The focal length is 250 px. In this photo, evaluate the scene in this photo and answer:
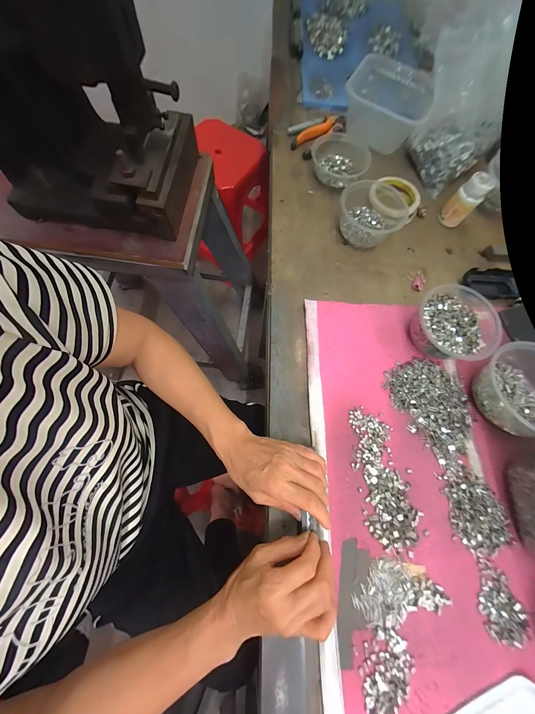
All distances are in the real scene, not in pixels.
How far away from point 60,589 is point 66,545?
0.03 metres

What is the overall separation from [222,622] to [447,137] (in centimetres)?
85.0

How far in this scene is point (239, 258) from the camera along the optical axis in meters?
0.94

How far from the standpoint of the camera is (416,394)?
0.37 m

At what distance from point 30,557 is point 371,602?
35.0 centimetres

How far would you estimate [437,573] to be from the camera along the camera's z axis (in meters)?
0.32

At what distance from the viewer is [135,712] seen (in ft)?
0.80

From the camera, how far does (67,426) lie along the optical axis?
0.21m

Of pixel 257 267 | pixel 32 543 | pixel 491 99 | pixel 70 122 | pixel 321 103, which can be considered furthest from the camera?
pixel 257 267

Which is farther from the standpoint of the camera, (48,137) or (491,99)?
(491,99)

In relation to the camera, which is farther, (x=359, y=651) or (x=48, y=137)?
(x=48, y=137)

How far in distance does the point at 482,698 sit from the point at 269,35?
5.328ft

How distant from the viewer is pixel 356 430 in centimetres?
35.8

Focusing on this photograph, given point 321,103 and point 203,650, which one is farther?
point 321,103

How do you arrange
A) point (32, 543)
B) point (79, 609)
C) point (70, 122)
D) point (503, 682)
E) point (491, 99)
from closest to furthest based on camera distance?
point (32, 543), point (79, 609), point (503, 682), point (70, 122), point (491, 99)

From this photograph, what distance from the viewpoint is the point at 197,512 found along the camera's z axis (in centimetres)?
85.7

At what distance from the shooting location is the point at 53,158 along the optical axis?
16.10 inches

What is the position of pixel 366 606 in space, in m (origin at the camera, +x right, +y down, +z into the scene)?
(0.118, 0.294, 0.299)

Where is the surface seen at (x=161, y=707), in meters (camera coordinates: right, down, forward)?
(-0.104, 0.344, 0.250)

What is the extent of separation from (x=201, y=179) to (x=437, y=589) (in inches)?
30.35

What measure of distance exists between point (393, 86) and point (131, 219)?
652 millimetres

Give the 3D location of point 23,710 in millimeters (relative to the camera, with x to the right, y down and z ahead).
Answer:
(-230, 333, 240)

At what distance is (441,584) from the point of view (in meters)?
0.31
